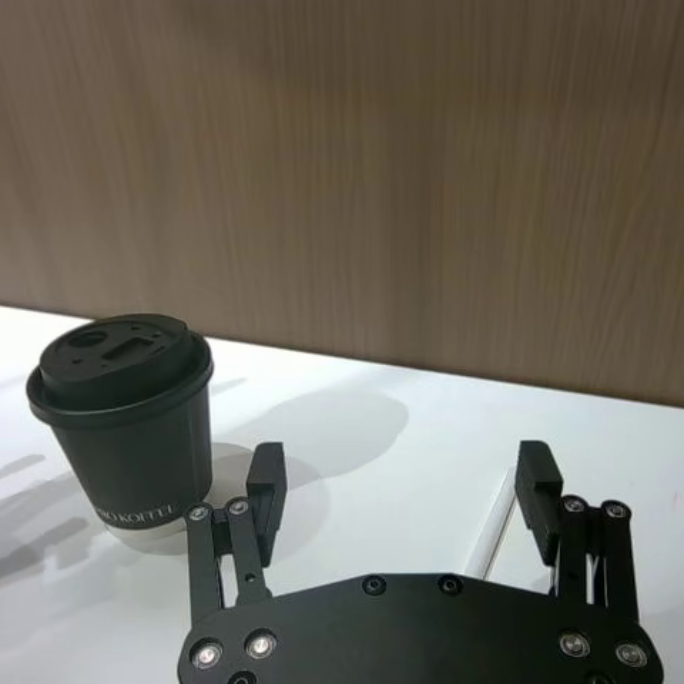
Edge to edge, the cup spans 80mm.
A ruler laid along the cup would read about 113mm.
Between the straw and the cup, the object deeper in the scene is the straw.
